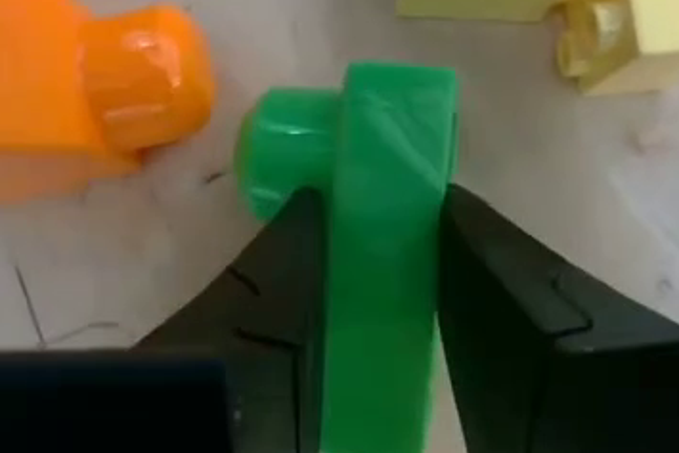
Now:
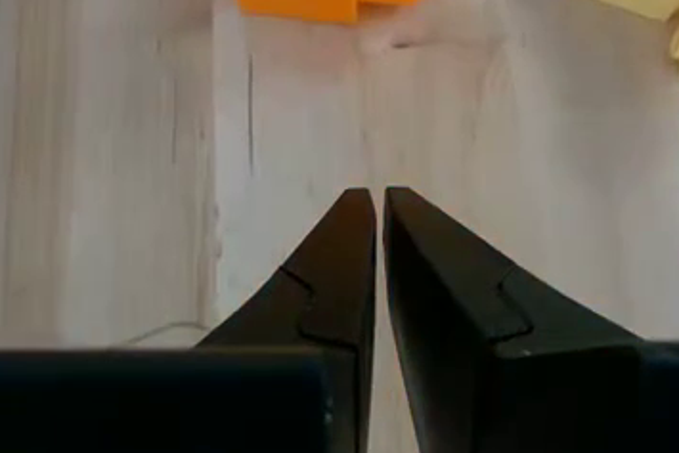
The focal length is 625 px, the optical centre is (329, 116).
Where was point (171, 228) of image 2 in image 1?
out of view
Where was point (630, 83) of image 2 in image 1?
[522, 121]
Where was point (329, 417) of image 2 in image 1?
on the gripper
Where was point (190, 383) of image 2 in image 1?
on the gripper
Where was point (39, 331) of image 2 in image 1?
out of view
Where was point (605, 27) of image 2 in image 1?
[467, 52]
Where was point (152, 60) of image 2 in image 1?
out of view
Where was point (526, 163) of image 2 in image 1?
hidden
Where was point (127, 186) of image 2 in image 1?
out of view
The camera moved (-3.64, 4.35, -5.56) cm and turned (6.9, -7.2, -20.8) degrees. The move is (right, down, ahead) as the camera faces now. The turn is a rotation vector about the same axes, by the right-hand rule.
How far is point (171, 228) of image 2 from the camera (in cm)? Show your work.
Same point in image 1: out of view, so can't triangulate
Depth: about 17.8 cm
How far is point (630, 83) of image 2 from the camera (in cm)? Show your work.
Same point in image 1: (522, 121)
Lens distortion: small
Without the rotation = (522, 121) rotated by (-6.9, 7.2, 20.8) degrees = (584, 285)
Disparity in y = 285 - 83 = 202 px
Pixels from centre = 285 - 116 = 169 px
Depth = (focal length * move down - pixels from centre * move ahead) / disparity = (625 * 4.35 - 169 * (-5.56)) / 202 = (2718.75 - (-939.64)) / 202 = 3658.39 / 202 = 18.1 cm
